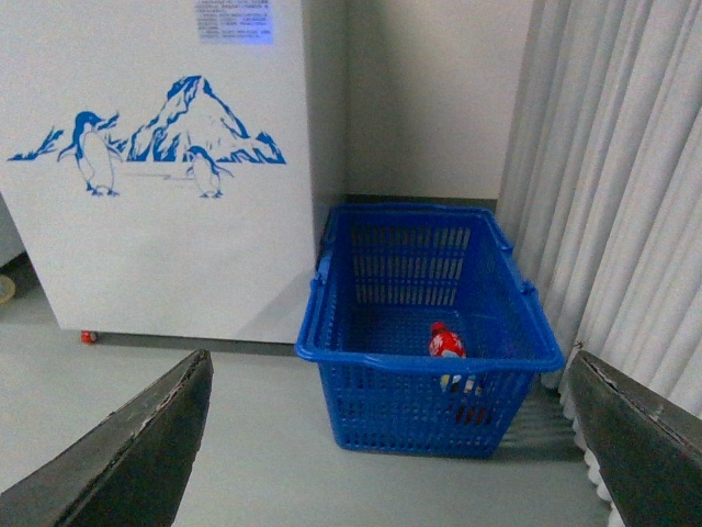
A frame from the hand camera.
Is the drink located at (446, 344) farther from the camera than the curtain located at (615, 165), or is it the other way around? The drink is farther.
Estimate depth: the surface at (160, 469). Looks like 0.079 m.
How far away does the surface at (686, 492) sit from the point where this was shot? Close to 0.070 m.
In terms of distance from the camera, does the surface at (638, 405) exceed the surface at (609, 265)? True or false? False.
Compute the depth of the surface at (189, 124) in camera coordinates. The camera is 0.630 m from the surface at (189, 124).
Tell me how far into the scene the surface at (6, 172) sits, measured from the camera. 0.680 m.
